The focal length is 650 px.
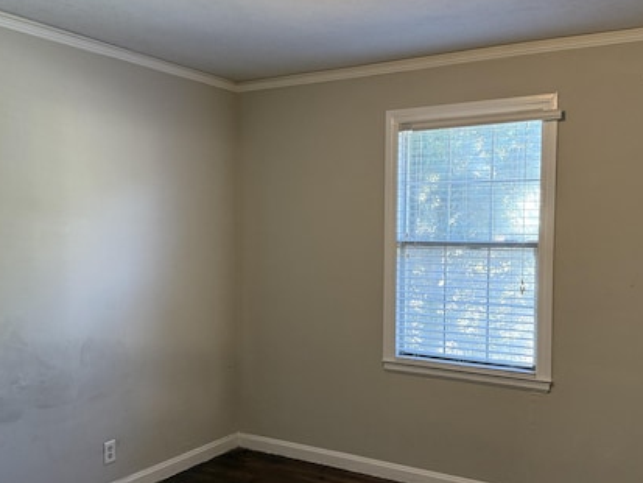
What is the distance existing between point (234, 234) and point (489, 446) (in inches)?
84.3

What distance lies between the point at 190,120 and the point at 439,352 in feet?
6.86

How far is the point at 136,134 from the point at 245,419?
207 cm

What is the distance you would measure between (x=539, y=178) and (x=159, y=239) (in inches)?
86.5

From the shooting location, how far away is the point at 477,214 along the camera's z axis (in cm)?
360

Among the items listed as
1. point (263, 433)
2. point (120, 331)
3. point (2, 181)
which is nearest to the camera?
point (2, 181)

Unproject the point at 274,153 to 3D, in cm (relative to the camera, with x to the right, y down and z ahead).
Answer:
(-31, -58, 433)

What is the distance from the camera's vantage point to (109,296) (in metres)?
3.60

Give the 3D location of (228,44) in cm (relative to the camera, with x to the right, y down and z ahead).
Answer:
(-50, -105, 352)

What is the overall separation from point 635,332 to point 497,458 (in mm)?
1023

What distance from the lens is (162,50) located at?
143 inches

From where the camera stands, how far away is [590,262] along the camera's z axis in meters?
3.31

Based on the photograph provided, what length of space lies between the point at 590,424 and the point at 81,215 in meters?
2.87

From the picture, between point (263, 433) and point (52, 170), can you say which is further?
point (263, 433)

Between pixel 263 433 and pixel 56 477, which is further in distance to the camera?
pixel 263 433

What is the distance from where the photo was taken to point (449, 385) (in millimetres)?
3715

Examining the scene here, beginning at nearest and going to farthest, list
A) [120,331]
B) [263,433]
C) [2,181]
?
1. [2,181]
2. [120,331]
3. [263,433]

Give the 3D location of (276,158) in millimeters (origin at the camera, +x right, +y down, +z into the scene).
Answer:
(-299, -550, 4329)

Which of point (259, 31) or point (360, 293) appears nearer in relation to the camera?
point (259, 31)

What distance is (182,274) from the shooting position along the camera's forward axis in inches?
161

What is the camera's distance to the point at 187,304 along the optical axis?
162 inches

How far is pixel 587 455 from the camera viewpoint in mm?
3334

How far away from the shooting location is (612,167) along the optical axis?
10.7 ft
